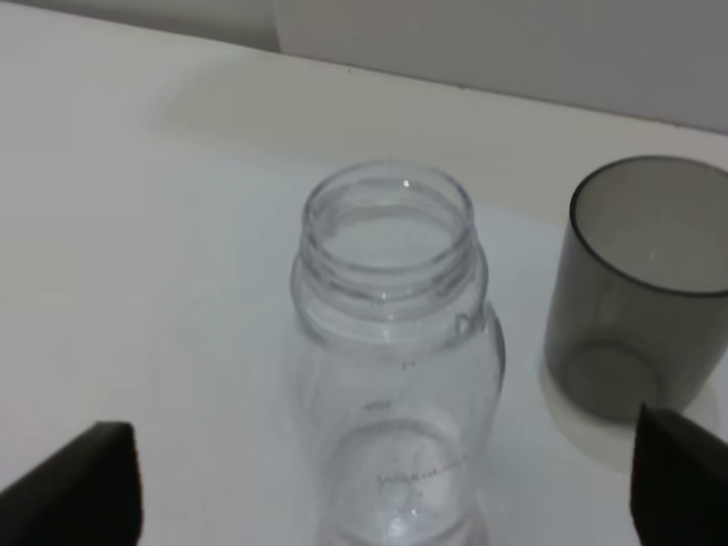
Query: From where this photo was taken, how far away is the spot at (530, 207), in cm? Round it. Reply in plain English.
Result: From the lens, the spot at (530, 207) is about 40 centimeters away.
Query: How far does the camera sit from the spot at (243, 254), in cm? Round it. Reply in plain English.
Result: The depth of the spot at (243, 254) is 37 centimeters.
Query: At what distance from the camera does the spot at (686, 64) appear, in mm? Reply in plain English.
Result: The depth of the spot at (686, 64) is 422 millimeters.
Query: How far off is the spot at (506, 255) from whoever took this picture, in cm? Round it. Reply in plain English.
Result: Along the camera's viewing axis, the spot at (506, 255) is 37 centimeters out.
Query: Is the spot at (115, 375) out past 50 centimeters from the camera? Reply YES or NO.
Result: NO
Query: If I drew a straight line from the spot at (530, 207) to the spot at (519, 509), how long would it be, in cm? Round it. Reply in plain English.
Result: As the crow flies, the spot at (530, 207) to the spot at (519, 509) is 18 centimeters.
